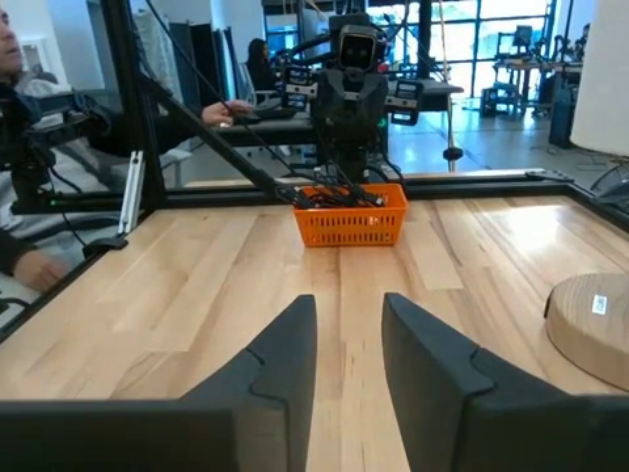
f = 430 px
the spot at (x=281, y=328) observed depth (centimetres) ... 8.2
the spot at (x=594, y=303) depth (from camera) (centimetres) ... 36.2
the spot at (x=509, y=348) observed depth (centimetres) ... 36.6
the spot at (x=206, y=239) z-depth (centimetres) ... 62.8
the spot at (x=316, y=205) camera distance (centimetres) ... 61.7
the spot at (x=547, y=121) z distance from camera (centimetres) ... 491.5
